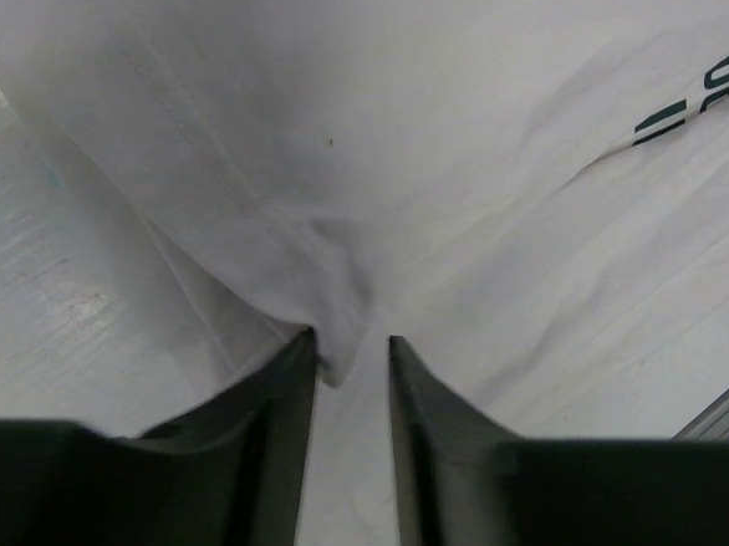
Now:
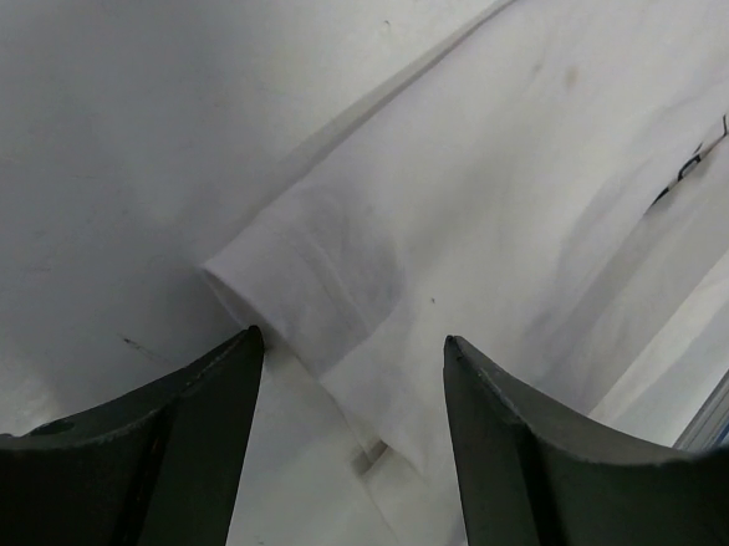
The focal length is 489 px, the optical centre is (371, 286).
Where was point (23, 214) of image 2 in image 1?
out of view
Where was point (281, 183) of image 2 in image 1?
out of view
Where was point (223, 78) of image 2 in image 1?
out of view
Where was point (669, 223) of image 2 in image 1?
[677, 164]
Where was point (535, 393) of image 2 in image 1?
on the gripper
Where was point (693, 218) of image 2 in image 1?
[711, 168]
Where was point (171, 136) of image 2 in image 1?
out of view
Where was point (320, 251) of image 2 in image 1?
[157, 57]
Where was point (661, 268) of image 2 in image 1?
[659, 222]
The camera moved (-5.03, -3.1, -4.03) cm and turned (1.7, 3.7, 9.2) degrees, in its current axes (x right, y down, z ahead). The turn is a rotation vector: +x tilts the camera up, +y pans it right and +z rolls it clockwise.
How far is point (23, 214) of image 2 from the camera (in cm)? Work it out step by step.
Same point in image 1: out of view, so can't triangulate
Depth ≈ 10.9 cm
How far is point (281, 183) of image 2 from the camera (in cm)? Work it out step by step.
Same point in image 1: out of view, so can't triangulate
Depth ≈ 13.9 cm
